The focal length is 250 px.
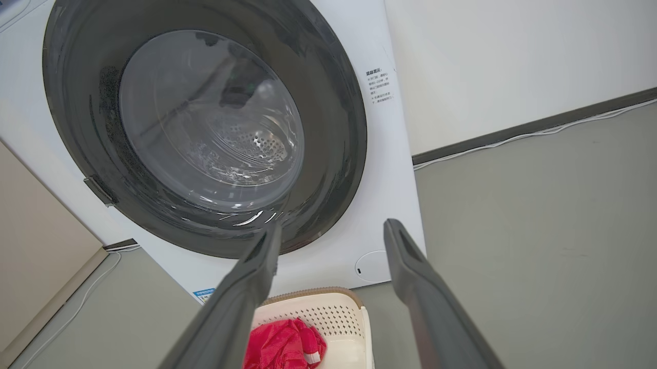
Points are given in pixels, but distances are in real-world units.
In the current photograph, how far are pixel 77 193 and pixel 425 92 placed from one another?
140.2 cm

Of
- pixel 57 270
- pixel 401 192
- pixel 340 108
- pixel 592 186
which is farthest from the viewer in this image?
pixel 57 270

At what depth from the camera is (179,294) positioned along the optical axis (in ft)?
2.775

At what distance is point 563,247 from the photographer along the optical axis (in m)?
0.543

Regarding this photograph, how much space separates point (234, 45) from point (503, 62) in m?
0.756

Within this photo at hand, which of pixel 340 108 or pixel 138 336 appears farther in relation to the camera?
pixel 138 336

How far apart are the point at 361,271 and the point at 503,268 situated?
1.053ft

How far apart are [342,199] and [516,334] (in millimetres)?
414

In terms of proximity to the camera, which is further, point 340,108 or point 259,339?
point 259,339

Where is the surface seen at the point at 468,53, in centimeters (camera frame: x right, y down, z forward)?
(40.0, -37.2, 70.3)

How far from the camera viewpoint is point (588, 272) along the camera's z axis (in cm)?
48.5

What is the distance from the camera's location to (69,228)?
3.398 ft

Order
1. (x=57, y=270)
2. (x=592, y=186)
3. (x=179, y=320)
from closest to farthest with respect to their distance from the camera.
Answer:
(x=592, y=186) → (x=179, y=320) → (x=57, y=270)

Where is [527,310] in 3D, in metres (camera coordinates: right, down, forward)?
(0.391, 0.250, 0.476)

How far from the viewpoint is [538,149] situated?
808 millimetres

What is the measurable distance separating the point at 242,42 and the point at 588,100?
41.88 inches

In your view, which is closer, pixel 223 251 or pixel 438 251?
pixel 223 251

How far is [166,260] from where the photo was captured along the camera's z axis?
57.2 cm

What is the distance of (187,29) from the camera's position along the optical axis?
0.327 m

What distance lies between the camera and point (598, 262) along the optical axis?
0.492m

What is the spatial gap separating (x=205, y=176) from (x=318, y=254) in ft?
0.926

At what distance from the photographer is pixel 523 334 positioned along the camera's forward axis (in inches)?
17.63

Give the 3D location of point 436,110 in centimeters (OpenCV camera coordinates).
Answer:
(34.5, -23.2, 79.5)
